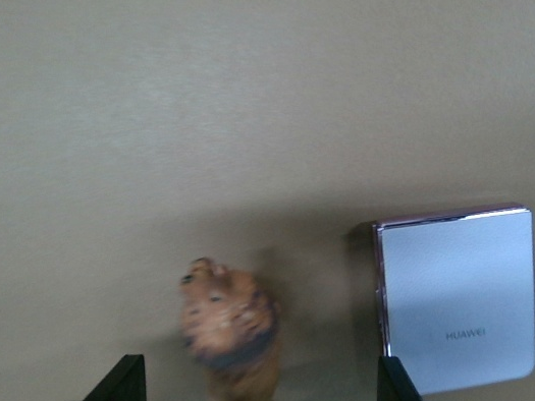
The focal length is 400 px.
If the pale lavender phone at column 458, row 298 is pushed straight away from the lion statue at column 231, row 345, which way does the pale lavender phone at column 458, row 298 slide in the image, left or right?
right
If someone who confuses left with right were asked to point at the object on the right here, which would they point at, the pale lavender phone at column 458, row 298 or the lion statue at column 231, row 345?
the lion statue
